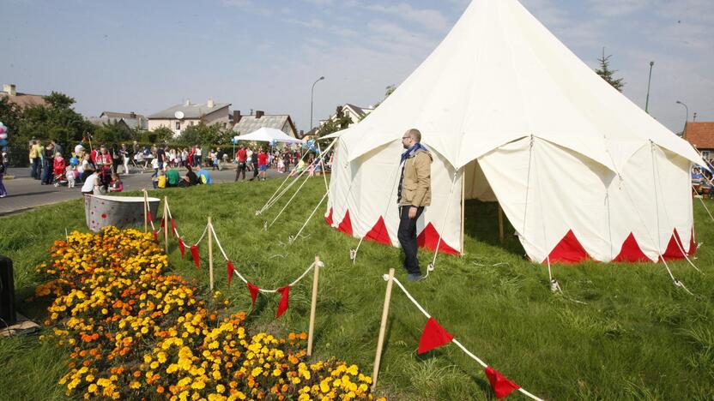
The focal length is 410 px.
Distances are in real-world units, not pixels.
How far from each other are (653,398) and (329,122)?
26.7 m

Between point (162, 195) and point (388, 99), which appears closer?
point (388, 99)

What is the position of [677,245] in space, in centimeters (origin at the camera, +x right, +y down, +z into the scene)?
(491, 69, 627)

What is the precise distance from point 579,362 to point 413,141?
295cm

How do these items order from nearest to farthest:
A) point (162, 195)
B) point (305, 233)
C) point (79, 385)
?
point (79, 385) → point (305, 233) → point (162, 195)

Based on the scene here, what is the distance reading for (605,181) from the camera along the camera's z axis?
223 inches

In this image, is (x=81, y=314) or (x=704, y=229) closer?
(x=81, y=314)

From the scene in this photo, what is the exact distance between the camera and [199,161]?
82.2 feet

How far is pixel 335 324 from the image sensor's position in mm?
3904

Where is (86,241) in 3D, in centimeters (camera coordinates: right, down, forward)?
(-381, 57, 576)

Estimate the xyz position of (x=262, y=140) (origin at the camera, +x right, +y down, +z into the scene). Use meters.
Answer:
(-5.98, -3.82, 25.80)

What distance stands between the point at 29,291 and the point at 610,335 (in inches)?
232

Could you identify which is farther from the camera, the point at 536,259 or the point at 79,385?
the point at 536,259

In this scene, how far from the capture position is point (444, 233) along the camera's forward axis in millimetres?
6125

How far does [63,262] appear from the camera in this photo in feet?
16.4

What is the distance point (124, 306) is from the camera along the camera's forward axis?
13.1 feet

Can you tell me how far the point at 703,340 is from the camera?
336 centimetres

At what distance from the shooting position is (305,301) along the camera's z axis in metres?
4.23

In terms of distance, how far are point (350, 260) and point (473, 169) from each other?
6.56m

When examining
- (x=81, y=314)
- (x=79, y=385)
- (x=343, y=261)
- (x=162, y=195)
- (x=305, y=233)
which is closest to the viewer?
(x=79, y=385)

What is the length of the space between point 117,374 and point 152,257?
8.28 ft

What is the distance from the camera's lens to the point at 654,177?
6.00 meters

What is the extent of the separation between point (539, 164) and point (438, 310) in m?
2.81
